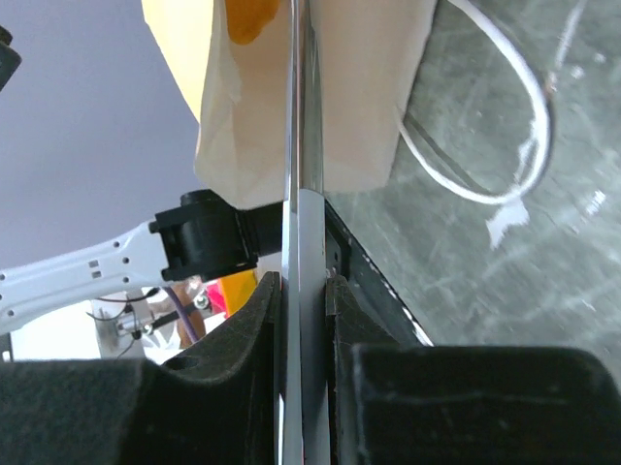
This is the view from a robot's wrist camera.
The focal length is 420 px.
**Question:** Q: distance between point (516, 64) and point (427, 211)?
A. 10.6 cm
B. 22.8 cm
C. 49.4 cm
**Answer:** A. 10.6 cm

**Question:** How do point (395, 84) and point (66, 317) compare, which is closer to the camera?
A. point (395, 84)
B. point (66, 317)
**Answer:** A. point (395, 84)

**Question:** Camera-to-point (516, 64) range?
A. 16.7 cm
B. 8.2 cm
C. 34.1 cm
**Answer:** A. 16.7 cm

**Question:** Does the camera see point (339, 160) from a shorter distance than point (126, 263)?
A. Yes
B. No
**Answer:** A. Yes

